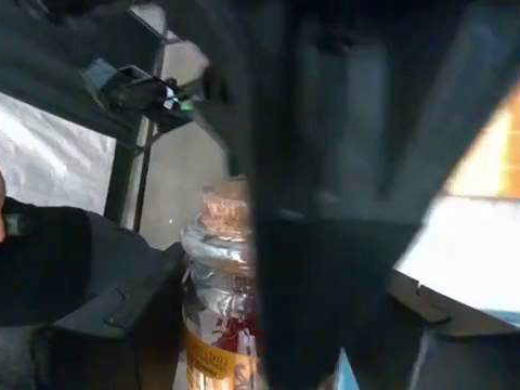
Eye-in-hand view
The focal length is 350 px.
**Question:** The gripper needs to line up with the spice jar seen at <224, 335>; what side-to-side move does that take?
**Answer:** 1.1 centimeters left

